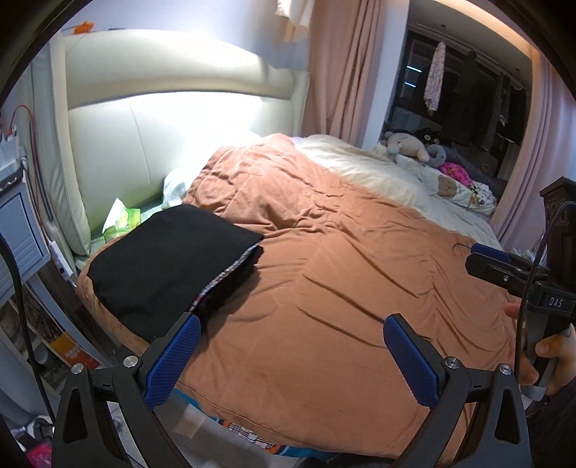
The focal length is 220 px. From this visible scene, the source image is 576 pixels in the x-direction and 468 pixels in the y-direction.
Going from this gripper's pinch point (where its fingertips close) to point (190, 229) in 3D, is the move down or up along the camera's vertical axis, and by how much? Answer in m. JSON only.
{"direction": "up", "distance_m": 0.074}

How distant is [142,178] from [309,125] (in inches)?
51.10

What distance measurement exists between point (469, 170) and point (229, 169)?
1872mm

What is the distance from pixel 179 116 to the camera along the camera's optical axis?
0.592 m

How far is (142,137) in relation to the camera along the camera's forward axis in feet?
1.605

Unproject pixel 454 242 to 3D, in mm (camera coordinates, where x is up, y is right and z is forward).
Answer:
(31, 748, 802)

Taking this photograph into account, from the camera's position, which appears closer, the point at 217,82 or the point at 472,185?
the point at 217,82

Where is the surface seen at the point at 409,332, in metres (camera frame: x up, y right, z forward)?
(-0.038, 0.055, 0.086)

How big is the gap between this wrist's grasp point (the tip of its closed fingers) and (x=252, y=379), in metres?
0.247

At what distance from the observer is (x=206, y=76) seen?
621 mm

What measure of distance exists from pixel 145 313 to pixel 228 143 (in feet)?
2.496

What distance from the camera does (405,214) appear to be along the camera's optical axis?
901 millimetres

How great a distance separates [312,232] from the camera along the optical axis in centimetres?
67.2

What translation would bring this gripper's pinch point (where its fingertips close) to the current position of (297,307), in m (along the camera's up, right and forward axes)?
(-0.084, 0.017, 0.310)

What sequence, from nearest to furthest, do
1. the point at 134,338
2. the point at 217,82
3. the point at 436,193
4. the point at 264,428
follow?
the point at 264,428 < the point at 134,338 < the point at 217,82 < the point at 436,193

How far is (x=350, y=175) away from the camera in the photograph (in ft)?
3.305

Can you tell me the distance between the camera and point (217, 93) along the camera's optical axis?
0.719 m

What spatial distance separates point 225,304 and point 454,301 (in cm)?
64.1

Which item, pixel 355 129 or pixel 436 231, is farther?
pixel 355 129

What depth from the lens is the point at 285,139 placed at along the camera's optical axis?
0.915 meters

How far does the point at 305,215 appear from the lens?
2.313 ft

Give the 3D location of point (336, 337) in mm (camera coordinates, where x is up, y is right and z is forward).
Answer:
(-169, 89, 396)

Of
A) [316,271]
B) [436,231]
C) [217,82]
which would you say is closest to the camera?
[316,271]

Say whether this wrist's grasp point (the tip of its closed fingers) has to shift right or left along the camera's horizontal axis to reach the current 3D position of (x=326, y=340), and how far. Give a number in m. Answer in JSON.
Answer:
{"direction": "right", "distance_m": 0.069}

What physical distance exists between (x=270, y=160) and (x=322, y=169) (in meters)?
0.325

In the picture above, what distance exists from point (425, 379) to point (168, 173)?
0.796 meters

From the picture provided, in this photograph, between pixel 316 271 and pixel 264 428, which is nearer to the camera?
pixel 264 428
